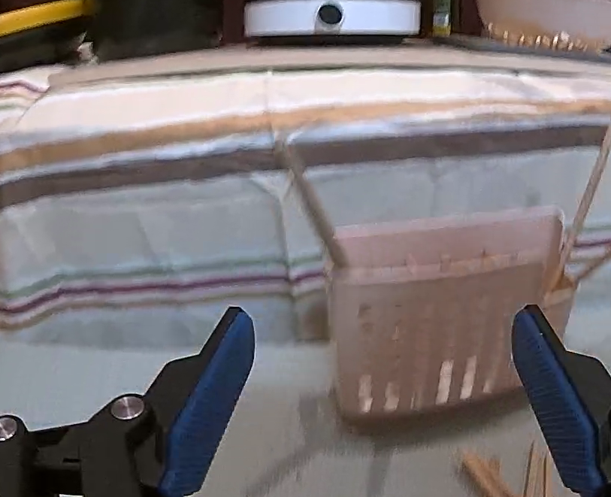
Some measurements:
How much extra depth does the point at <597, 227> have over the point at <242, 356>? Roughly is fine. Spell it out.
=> fifteen inches
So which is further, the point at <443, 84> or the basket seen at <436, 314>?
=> the point at <443, 84>
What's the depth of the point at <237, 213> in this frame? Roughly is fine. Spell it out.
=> nineteen inches
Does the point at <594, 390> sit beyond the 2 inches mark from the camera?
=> yes
